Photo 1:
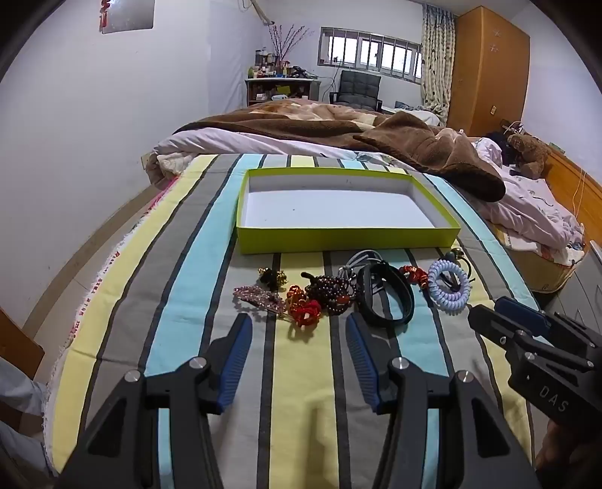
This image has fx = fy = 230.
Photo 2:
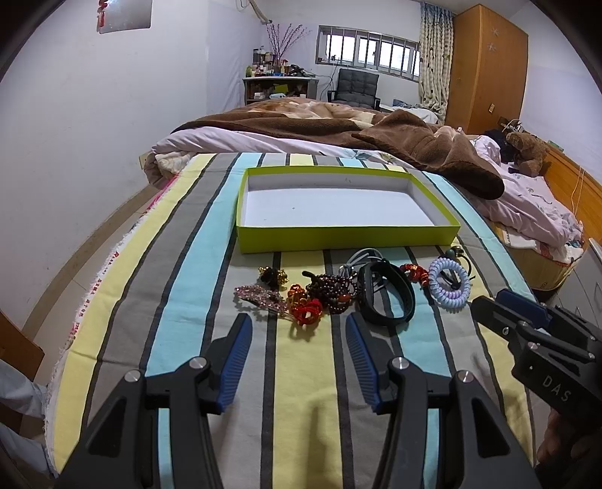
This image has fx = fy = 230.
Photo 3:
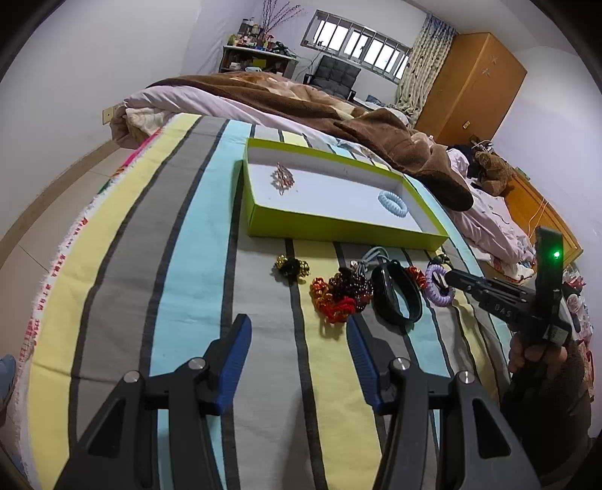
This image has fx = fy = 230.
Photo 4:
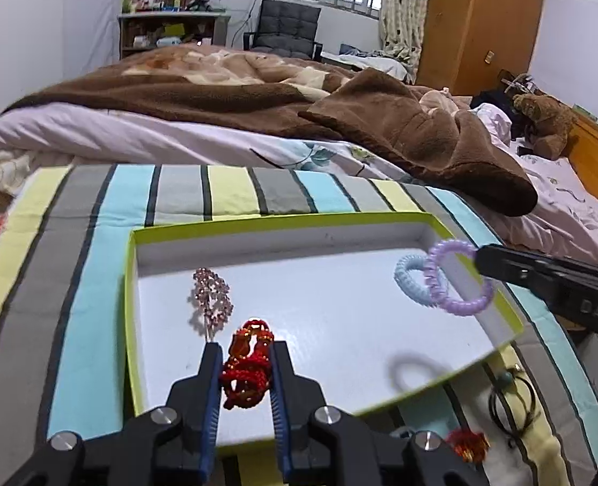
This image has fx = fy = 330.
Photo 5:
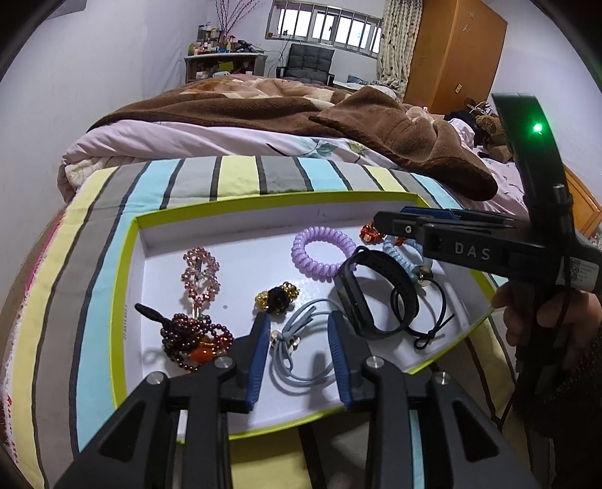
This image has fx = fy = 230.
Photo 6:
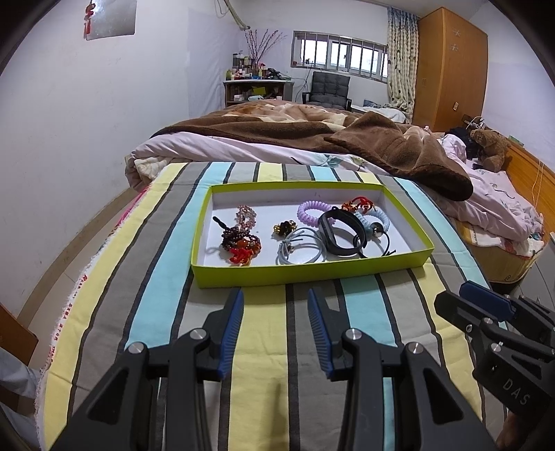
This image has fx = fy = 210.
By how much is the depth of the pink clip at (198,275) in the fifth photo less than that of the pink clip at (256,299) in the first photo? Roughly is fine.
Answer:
50 mm
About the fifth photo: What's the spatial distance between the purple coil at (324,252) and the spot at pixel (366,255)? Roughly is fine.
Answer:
approx. 40 mm
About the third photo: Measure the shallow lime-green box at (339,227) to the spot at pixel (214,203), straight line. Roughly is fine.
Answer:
approx. 123 mm
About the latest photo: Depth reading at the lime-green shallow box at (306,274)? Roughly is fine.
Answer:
approx. 201 mm
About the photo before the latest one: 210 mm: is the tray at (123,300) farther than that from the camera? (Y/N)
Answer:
N
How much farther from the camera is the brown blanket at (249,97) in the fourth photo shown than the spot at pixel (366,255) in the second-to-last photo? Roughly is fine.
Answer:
517 mm
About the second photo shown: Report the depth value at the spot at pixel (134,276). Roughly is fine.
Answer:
approx. 201 mm
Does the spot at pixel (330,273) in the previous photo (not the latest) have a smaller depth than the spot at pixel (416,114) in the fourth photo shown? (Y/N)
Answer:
Y
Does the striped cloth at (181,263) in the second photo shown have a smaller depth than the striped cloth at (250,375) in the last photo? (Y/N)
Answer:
N
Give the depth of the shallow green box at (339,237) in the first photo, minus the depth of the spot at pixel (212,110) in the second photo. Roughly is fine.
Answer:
-1380 mm
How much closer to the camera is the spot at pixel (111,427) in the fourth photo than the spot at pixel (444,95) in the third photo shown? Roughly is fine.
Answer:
1344 mm
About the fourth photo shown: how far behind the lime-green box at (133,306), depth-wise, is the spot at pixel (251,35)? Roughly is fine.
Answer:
approx. 1963 mm
